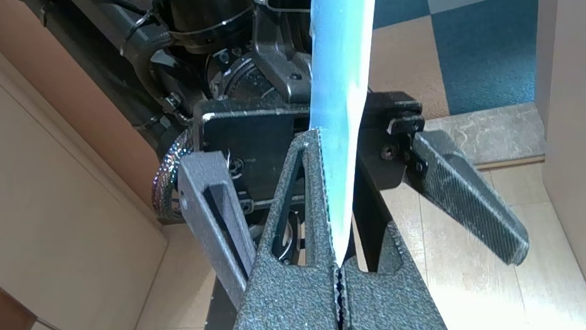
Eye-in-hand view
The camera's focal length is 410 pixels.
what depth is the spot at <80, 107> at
1.042 metres.
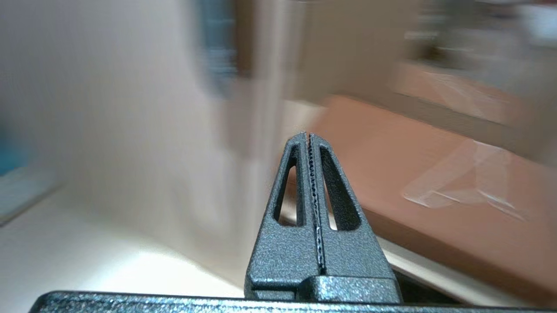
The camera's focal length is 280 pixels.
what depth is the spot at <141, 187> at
0.781 metres.
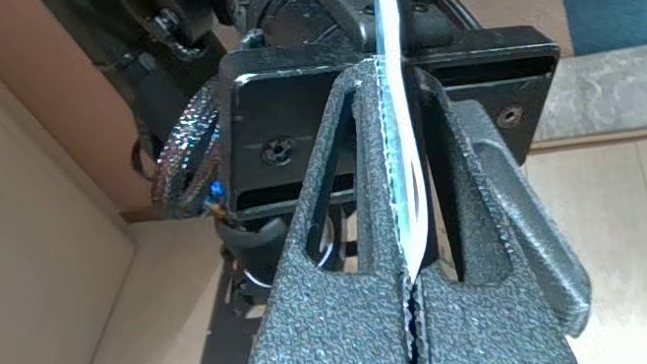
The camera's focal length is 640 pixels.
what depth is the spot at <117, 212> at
1.362 metres.
